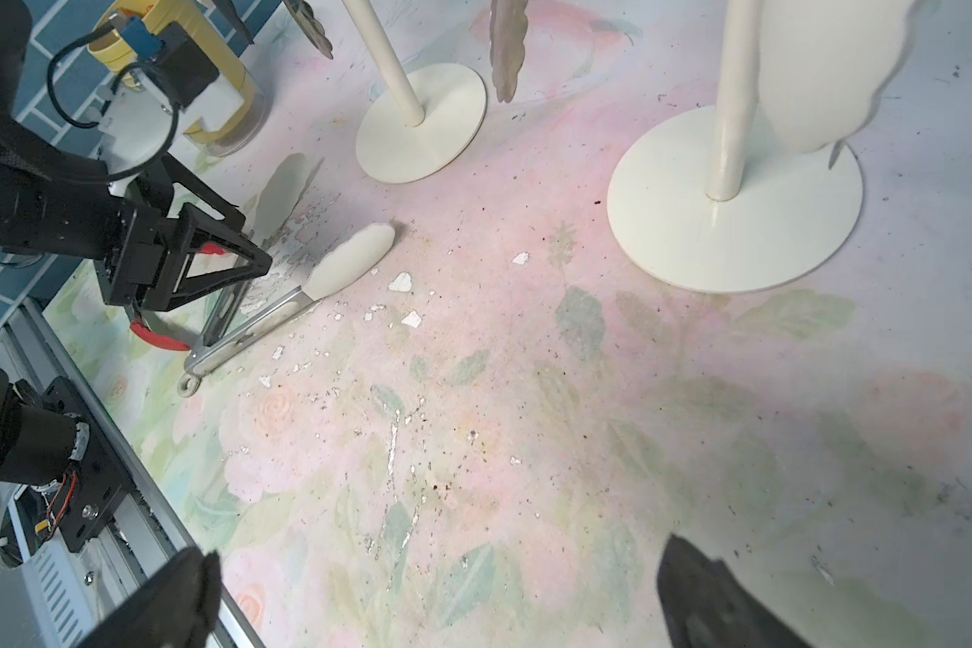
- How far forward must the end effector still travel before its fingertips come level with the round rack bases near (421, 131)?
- 41.3 cm
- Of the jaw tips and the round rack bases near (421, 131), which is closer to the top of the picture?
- the round rack bases near (421, 131)
